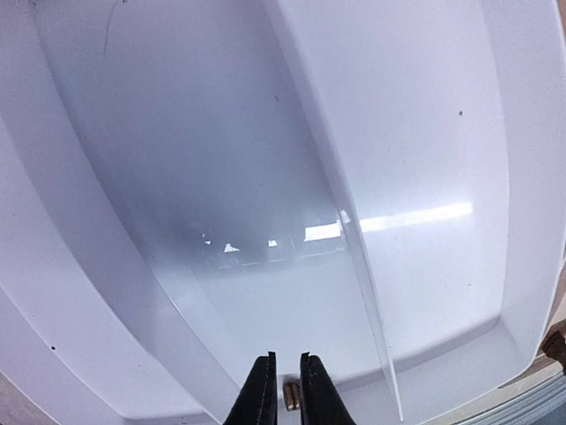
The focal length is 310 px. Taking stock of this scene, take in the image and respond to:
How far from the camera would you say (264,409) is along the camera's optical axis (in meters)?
0.069

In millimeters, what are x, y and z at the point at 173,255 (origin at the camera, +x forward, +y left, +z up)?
(116, 43, -17)

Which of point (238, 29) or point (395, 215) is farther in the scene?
point (395, 215)

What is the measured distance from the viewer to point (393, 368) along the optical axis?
0.503ft

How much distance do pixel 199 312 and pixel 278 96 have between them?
3.71 inches

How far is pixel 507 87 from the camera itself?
97 millimetres

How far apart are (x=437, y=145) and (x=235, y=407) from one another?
10.7cm

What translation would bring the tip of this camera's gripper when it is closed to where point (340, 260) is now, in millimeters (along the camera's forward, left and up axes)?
(28, -21, 32)

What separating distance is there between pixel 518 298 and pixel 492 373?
0.047 meters

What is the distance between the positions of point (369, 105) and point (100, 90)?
9.3 centimetres

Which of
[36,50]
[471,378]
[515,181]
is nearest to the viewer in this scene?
[36,50]

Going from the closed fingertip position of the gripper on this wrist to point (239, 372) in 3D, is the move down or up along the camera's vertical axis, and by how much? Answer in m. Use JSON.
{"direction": "down", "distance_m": 0.032}

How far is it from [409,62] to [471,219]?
7.2cm

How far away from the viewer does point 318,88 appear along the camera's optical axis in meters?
0.095

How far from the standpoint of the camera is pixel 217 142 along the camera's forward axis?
0.100 m

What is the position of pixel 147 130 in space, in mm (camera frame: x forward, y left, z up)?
(97, 46, 28)

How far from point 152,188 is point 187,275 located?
38 millimetres

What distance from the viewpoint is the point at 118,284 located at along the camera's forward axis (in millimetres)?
117

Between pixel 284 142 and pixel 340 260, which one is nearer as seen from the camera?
pixel 284 142

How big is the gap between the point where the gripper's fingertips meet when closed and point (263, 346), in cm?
4.9

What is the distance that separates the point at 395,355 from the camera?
0.496 ft

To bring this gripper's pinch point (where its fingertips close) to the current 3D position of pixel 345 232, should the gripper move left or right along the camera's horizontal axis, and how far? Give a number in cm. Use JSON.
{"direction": "right", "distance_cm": 2.2}

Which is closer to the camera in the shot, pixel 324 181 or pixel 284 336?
pixel 324 181

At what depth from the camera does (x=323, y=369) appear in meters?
0.081

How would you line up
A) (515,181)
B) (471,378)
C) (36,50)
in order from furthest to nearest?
(471,378)
(515,181)
(36,50)

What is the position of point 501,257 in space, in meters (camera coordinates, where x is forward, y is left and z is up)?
(0.130, -0.110, -0.022)

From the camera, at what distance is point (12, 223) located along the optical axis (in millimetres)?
105
